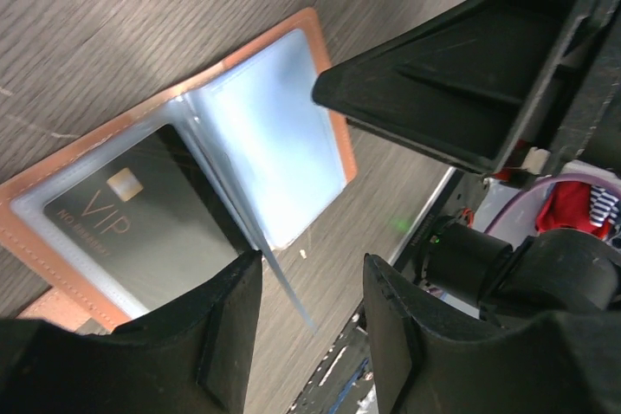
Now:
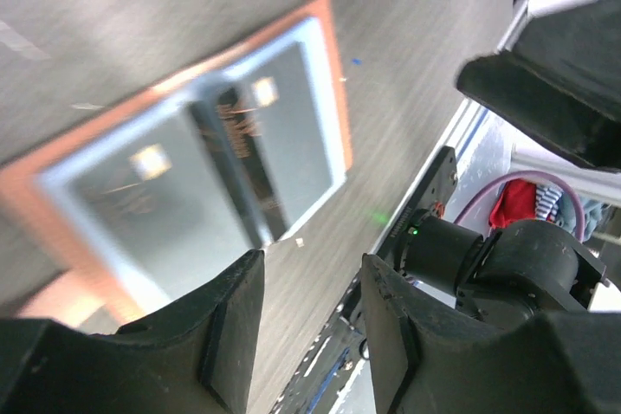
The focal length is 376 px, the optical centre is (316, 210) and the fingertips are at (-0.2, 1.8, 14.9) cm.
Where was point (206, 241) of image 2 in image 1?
[190, 255]
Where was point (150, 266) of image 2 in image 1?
[132, 281]
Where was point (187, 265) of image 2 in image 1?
[172, 279]
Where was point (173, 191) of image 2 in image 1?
[149, 210]
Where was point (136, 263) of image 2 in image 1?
[117, 279]
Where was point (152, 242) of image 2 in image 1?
[133, 258]
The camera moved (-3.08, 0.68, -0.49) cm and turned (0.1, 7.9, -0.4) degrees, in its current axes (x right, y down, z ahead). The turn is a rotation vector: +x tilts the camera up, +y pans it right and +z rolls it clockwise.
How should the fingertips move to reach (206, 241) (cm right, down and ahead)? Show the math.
Same point in image 1: (190, 255)
Lens distortion: small
Corrected for the turn = (190, 255) rotated by (-0.1, -7.9, 0.4) degrees = (129, 257)
Disparity in x = 129 − 206 = -77 px
Pixels from centre = 129 − 316 = -187 px
Depth = (focal length × move right − pixels from centre × move ahead) / disparity = (376 × (-3.08) − (-187) × (-0.49)) / (-77) = (-1158.08 − 91.63) / (-77) = -1249.71 / (-77) = 16.2 cm
Right of the camera = (x − centre x) × depth / focal length = (206 − 316) × 16.2 / 376 = -4.7 cm
Down from the camera = (y − centre y) × depth / focal length = (241 − 210) × 16.2 / 376 = 1.3 cm
From the fingertips = (right, down, depth) − fingertips = (-4.7, 1.3, 16.2) − (-0.2, 1.8, 14.9) = (-4.5, -0.5, 1.3) cm
Would the fingertips close on that exact spot? maybe
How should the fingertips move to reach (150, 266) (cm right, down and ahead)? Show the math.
Same point in image 1: (132, 281)
Lens distortion: small
Corrected for the turn = (132, 281) rotated by (-0.1, -7.9, 0.4) degrees = (62, 286)
Disparity in x = 62 − 150 = -88 px
Pixels from centre = 62 − 316 = -254 px
Depth = (focal length × move right − pixels from centre × move ahead) / disparity = (376 × (-3.08) − (-254) × (-0.49)) / (-88) = (-1158.08 − 124.46) / (-88) = -1282.54 / (-88) = 14.6 cm
Right of the camera = (x − centre x) × depth / focal length = (150 − 316) × 14.6 / 376 = -6.4 cm
Down from the camera = (y − centre y) × depth / focal length = (266 − 210) × 14.6 / 376 = 2.2 cm
From the fingertips = (right, down, depth) − fingertips = (-6.4, 2.2, 14.6) − (-0.2, 1.8, 14.9) = (-6.2, 0.4, -0.3) cm
Would the fingertips close on that exact spot? no
